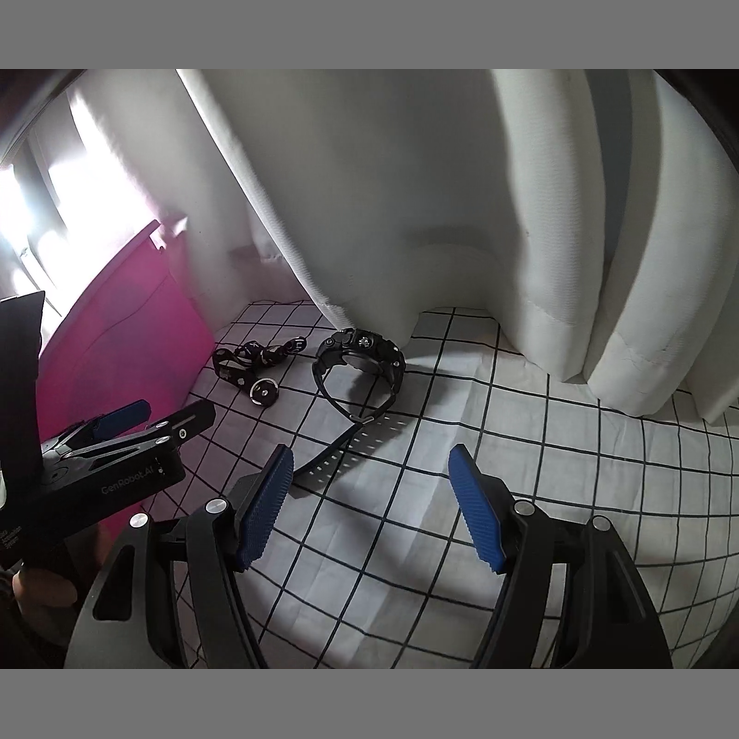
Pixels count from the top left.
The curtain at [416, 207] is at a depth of 0.191 m.
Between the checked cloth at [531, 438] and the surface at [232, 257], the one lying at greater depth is the surface at [232, 257].
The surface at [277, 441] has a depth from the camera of 0.235 m.
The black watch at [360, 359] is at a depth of 0.206 m.
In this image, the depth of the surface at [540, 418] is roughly 0.188 m.
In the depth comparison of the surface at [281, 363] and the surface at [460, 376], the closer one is the surface at [460, 376].
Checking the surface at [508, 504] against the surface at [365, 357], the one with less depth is the surface at [508, 504].
